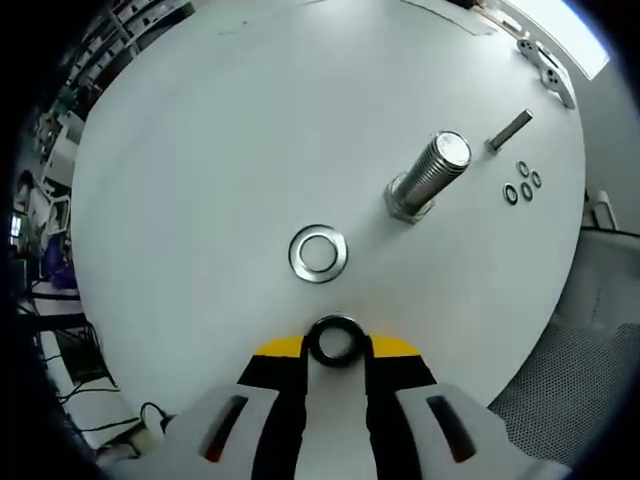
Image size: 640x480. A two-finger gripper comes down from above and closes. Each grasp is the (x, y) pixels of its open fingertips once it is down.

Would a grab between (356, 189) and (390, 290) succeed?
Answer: No

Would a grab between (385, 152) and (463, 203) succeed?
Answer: Yes

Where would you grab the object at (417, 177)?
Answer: [[394, 154], [452, 210]]

